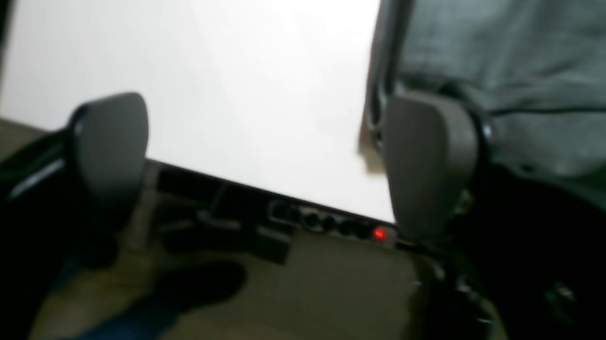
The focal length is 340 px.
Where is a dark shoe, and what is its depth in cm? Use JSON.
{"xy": [200, 286], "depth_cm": 95.1}
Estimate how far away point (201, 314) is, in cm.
94.5
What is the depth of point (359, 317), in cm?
89.2
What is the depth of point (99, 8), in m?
0.20
